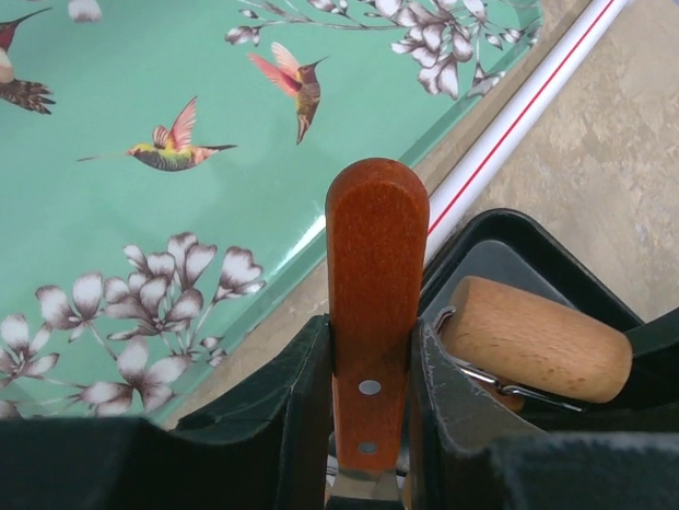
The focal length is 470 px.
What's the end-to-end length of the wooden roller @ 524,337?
It comes to about 61 millimetres.

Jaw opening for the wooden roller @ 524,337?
Roughly 29 millimetres.

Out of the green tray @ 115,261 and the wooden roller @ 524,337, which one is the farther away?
The green tray is the farther one.

